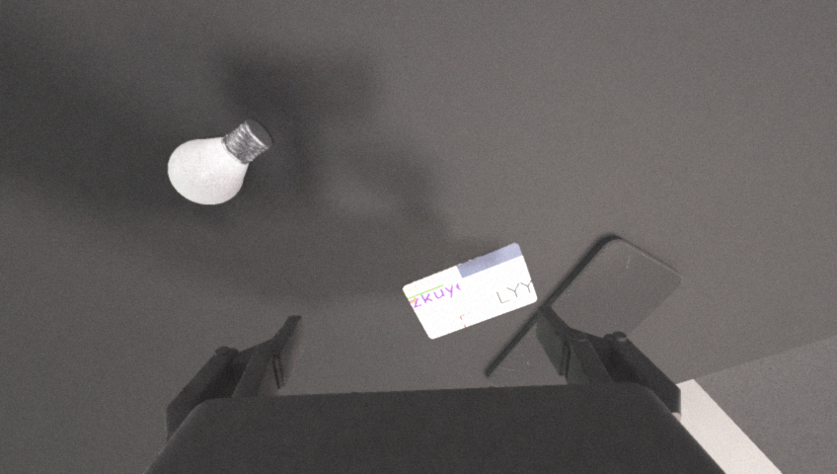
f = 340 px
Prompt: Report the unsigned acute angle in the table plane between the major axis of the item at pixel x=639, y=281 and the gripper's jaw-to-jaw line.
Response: 59 deg.

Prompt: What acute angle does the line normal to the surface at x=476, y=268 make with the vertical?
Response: 0 deg.

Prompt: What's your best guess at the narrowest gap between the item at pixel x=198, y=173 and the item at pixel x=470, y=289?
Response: 12 cm.

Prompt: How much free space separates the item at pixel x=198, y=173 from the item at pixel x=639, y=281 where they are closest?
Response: 21 cm.

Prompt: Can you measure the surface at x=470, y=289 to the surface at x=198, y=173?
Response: 18 cm.

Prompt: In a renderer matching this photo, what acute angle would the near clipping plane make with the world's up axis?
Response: 63 deg.

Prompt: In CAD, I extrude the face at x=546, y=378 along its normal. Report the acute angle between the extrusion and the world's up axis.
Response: 0 deg.

